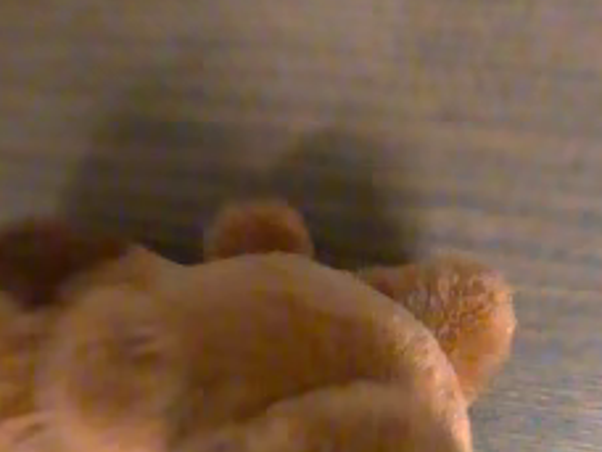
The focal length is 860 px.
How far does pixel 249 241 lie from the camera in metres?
0.177

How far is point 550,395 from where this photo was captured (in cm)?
19.4

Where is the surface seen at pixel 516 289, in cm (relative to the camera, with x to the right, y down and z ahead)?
(4.7, 1.4, 19.4)

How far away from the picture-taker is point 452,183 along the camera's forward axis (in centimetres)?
19.6

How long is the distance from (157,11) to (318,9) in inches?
1.49

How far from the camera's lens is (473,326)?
0.164 m

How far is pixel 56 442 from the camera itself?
0.131 meters

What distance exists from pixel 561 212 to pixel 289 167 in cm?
6.0

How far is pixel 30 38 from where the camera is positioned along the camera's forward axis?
0.205 metres

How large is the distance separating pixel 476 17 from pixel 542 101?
0.077ft

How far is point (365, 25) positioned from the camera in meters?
0.197

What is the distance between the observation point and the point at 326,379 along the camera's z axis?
0.428 ft

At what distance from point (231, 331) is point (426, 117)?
0.277 feet

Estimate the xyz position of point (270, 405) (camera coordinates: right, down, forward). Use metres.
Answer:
(-0.005, 0.027, 0.128)

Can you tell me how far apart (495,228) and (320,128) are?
0.146 ft

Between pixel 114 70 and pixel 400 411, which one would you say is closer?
pixel 400 411

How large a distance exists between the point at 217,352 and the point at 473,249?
83 mm

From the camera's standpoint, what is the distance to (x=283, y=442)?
12.5cm

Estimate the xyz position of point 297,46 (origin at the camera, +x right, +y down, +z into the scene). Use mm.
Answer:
(-1, -41, 199)

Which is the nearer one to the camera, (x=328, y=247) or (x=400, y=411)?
(x=400, y=411)
